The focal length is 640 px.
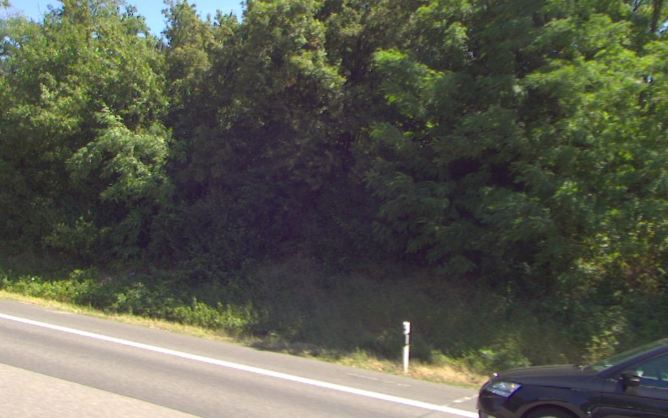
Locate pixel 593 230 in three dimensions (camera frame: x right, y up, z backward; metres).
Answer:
(6.08, -0.54, -15.91)

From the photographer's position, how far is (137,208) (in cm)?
2328

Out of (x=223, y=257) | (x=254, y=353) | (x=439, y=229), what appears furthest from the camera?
(x=223, y=257)

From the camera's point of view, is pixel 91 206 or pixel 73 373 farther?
pixel 91 206

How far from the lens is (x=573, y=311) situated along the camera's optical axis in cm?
1599

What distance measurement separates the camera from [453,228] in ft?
56.5

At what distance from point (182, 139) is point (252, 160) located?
2816 mm

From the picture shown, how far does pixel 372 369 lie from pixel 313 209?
8.36m

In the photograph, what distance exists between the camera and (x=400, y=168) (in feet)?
63.0

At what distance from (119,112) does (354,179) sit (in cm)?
1013

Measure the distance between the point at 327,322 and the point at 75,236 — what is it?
10.6m

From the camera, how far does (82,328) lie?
1333 centimetres

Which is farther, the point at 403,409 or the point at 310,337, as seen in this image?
the point at 310,337

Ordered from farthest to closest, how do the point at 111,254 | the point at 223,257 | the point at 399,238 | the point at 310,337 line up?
the point at 111,254, the point at 223,257, the point at 399,238, the point at 310,337

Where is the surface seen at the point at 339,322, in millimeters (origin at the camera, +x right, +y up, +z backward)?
(131, -2904, -16884)

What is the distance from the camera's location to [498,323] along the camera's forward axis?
16180 millimetres

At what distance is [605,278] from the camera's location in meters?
16.8

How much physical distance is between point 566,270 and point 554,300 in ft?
3.23

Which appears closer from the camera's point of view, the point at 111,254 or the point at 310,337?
the point at 310,337

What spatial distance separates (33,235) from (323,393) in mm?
19224

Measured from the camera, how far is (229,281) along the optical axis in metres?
19.9

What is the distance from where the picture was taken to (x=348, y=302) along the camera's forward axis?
17641mm

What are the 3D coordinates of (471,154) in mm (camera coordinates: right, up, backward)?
(3469, 1305, -17100)
